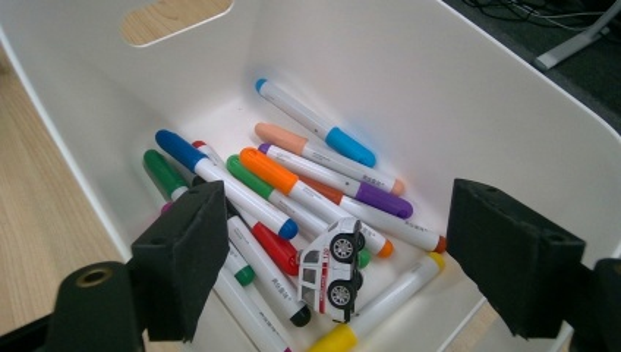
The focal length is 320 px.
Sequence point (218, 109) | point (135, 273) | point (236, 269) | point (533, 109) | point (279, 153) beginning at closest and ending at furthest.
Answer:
point (135, 273), point (533, 109), point (236, 269), point (279, 153), point (218, 109)

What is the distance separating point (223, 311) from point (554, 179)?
0.681 ft

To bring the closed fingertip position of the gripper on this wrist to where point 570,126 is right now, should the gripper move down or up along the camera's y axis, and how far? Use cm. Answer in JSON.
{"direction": "up", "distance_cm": 2.9}

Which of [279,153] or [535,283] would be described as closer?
[535,283]

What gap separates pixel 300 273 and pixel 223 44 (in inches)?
7.29

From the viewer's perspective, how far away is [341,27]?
225mm

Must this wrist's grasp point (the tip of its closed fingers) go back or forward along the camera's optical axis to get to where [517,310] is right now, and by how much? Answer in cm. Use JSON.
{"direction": "back", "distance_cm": 4.4}

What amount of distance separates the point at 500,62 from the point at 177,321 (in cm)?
17.5

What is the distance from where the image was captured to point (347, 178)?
25.8 centimetres

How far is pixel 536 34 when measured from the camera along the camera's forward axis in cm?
143.3

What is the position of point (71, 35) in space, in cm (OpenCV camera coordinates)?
(-13.3, -7.8, 17.6)

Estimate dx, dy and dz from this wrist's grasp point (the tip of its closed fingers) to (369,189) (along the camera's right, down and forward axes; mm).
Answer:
(39, 4, 141)

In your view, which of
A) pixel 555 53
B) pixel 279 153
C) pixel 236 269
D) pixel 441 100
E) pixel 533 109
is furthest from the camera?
pixel 555 53

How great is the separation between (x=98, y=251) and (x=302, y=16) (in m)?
0.233

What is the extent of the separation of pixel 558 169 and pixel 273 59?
22.8 centimetres

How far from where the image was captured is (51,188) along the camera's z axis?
251 mm

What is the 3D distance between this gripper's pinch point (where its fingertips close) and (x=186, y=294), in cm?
6.0

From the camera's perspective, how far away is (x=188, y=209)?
78 mm

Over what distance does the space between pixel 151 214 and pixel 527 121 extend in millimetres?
254

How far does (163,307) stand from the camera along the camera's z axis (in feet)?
0.213

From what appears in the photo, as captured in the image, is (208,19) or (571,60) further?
(571,60)

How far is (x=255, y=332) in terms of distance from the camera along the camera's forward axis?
198 mm

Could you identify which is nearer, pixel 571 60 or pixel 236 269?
pixel 236 269

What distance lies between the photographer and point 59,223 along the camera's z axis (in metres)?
0.240

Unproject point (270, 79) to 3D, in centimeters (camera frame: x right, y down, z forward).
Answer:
(-3.8, -9.1, 30.0)

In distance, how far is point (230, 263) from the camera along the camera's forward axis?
21.9cm

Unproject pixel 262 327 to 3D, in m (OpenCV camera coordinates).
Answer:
(-0.030, 0.095, 0.200)
